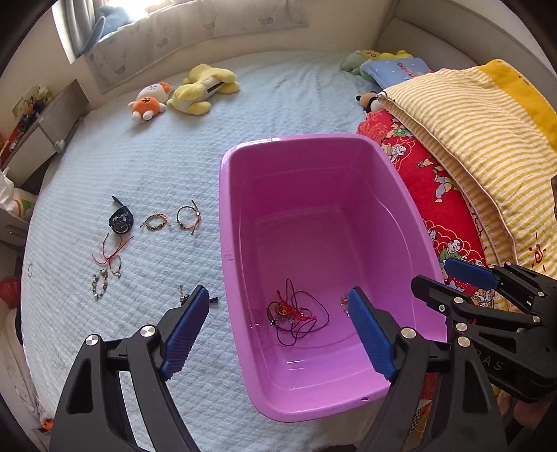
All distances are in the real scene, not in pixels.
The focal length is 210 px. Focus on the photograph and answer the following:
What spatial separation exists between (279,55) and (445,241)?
1.100 metres

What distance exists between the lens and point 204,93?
581 millimetres

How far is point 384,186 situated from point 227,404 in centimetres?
47.2

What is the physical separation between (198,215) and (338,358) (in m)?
0.411

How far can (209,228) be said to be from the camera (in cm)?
43.8

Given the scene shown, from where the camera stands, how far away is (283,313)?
369 millimetres

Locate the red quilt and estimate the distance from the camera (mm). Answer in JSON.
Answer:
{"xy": [418, 181], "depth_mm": 289}

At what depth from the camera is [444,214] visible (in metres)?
0.247

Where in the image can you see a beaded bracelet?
(99,283)

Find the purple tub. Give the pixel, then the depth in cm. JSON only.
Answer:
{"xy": [226, 216], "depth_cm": 24.3}

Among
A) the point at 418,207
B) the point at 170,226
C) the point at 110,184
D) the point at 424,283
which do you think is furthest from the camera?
the point at 110,184

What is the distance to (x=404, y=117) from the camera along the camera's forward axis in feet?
1.016

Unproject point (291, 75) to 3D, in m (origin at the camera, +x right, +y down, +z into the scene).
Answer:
(0.053, -0.655, 0.713)

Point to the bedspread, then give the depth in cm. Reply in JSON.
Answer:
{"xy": [139, 156], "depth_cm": 53.0}

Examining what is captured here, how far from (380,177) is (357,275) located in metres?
0.198

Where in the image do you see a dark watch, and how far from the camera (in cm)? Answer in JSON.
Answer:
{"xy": [121, 220], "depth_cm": 40.5}

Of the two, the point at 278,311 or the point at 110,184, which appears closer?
the point at 278,311

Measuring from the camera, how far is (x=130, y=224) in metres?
0.432

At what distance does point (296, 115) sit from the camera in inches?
23.30

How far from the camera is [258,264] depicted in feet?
1.317

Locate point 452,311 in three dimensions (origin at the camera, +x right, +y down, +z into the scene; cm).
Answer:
(10.6, 4.8, 9.2)

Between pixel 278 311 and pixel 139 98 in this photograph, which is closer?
pixel 278 311
